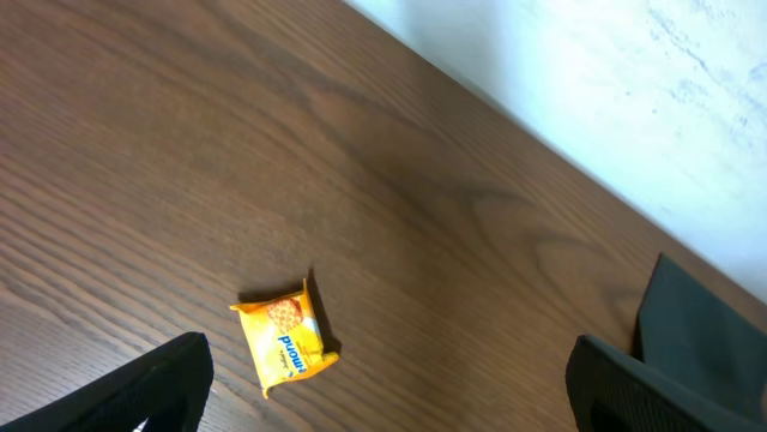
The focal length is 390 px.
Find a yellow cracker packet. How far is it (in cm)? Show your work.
Pixel: (291, 358)
Edges: (273, 301), (302, 379)
Size in pixels = sqrt((302 - 273)^2 + (379 - 301)^2) = 83 px
Real size: about 6.6 cm
Distance from the camera = focal length * real size / size in pixels = 390 * 6.6 / 83 = 31.0 cm
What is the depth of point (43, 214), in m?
0.28
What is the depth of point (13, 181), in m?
0.28
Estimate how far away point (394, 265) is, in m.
0.35
